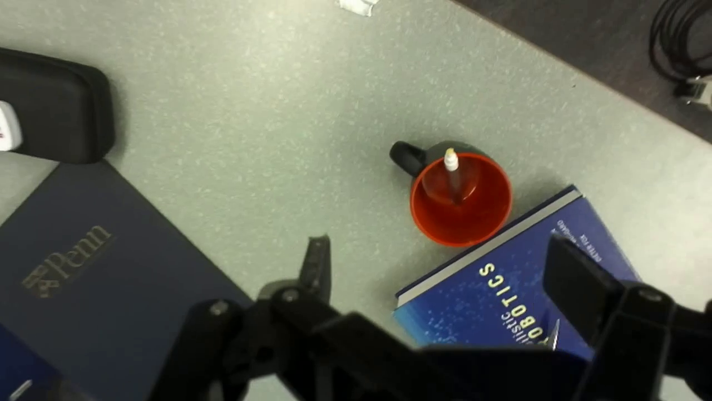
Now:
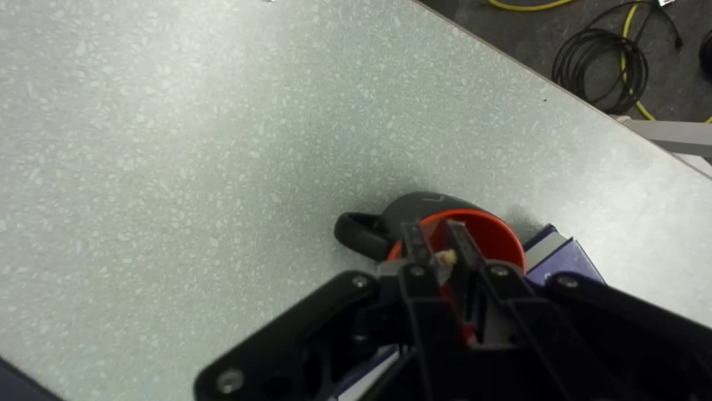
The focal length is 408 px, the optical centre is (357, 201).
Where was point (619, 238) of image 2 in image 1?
[633, 198]
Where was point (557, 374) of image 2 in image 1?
on the gripper
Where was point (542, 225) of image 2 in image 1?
[565, 184]
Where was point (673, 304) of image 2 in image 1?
[680, 256]
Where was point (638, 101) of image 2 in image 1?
out of view
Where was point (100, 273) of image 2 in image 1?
[252, 195]
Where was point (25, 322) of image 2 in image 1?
[209, 221]
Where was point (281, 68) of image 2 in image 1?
[372, 62]
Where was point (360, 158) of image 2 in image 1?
[425, 127]
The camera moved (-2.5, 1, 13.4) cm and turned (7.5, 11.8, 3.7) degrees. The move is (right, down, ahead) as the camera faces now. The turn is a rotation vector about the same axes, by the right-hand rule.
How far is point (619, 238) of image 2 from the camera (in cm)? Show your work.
Match in image 1: (633, 198)
Lens distortion: small
Without the rotation = (633, 198) rotated by (-7.5, -11.8, -3.7) degrees = (526, 236)
Disparity in x = 526 - 619 = -93 px
Pixels from centre = 526 - 357 = 169 px
Depth = (focal length * move right - pixels from centre * move ahead) / disparity = (408 * (-2.5) - 169 * 13.4) / (-93) = (-1020 - 2264.6) / (-93) = -3284.6 / (-93) = 35.3 cm
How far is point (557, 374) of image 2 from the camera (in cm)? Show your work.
Match in image 1: it moves with the camera, so can't triangulate
Depth by eye ≈ 7.7 cm
